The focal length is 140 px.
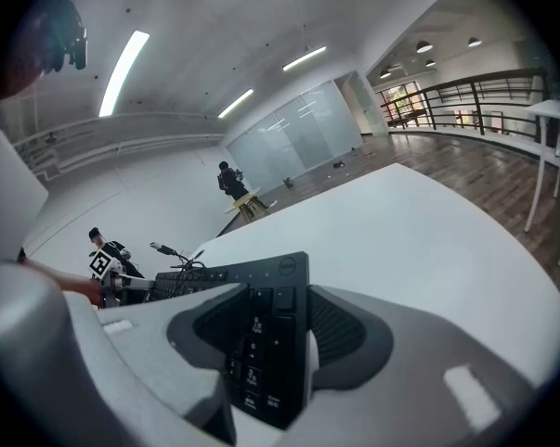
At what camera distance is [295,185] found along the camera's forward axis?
3.880m

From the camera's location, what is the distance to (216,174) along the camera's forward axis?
4232 mm

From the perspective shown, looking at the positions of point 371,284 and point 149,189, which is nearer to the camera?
point 371,284

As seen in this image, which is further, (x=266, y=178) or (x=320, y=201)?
(x=266, y=178)

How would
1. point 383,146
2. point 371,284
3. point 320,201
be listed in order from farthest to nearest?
point 383,146
point 320,201
point 371,284

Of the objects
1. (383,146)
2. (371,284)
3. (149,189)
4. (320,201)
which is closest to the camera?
(371,284)

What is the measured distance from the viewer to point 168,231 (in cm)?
245.8

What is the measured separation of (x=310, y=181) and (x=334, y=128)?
2.203m

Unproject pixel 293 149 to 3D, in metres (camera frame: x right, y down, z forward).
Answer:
(0.470, -2.483, 4.405)

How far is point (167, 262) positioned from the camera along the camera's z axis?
7.312 feet

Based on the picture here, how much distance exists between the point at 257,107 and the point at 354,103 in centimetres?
374.7

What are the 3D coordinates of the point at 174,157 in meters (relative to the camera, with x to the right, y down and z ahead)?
(-2.755, -1.718, 2.959)

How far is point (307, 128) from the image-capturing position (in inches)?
156.53

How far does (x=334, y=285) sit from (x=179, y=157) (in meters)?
4.453

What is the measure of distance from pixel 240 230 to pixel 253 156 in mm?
4953

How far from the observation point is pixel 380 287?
12.5cm

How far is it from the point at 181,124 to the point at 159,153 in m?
1.392

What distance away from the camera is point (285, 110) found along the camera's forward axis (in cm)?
381.7

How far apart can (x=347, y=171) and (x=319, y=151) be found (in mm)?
2054

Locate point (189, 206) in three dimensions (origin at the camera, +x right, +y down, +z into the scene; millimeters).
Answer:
(-2198, -413, 3092)

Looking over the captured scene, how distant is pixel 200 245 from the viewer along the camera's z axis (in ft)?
9.959

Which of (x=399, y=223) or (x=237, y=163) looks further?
(x=237, y=163)

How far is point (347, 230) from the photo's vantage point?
0.218m
